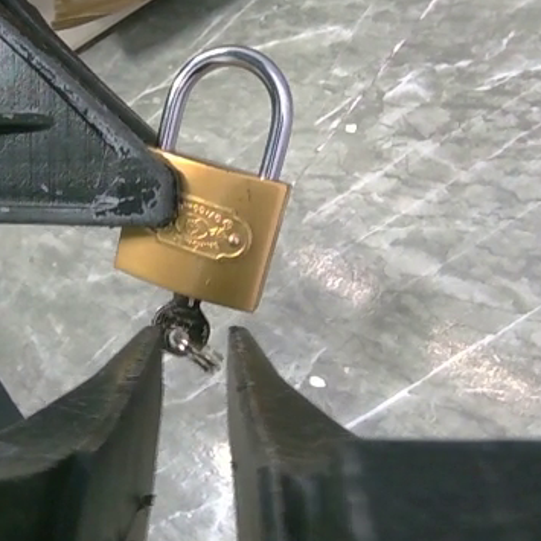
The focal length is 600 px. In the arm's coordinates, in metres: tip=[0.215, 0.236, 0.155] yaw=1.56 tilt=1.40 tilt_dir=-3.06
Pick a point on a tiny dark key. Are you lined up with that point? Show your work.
Tiny dark key: pixel (186, 334)
Where the gripper would land, going straight down: (194, 339)
Error right in the picture ≈ -0.001 m
Error up in the picture ≈ 0.000 m
Picture right, in the arm's axes = (cos(yaw), sin(yaw)) = (cos(1.56), sin(1.56)) = (0.011, 1.000)
Picture up, in the arm's axes = (-sin(yaw), cos(yaw)) = (-1.000, 0.011)
Move = error right · picture right + error up · picture up = -0.001 · (0.011, 1.000) + 0.000 · (-1.000, 0.011) = (0.000, -0.001) m
Goal = tip + move = (0.215, 0.236) + (0.000, -0.001) = (0.215, 0.235) m
Length of the move = √(0.000² + (-0.001)²) = 0.001 m
Lined up (within 0.02 m)? 0.001 < 0.02, so yes
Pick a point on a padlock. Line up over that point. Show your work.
Padlock: pixel (201, 240)
Where the gripper would land, going straight down: (194, 339)
Error right in the picture ≈ 0.014 m
Error up in the picture ≈ 0.015 m
Picture right, in the arm's axes = (cos(yaw), sin(yaw)) = (cos(1.56), sin(1.56)) = (0.011, 1.000)
Picture up, in the arm's axes = (-sin(yaw), cos(yaw)) = (-1.000, 0.011)
Move = error right · picture right + error up · picture up = 0.014 · (0.011, 1.000) + 0.015 · (-1.000, 0.011) = (-0.015, 0.014) m
Goal = tip + move = (0.215, 0.236) + (-0.015, 0.014) = (0.200, 0.250) m
Length of the move = √((-0.015)² + 0.014²) = 0.021 m
Lined up before moving (within 0.02 m)? 0.021 ≥ 0.02, so no
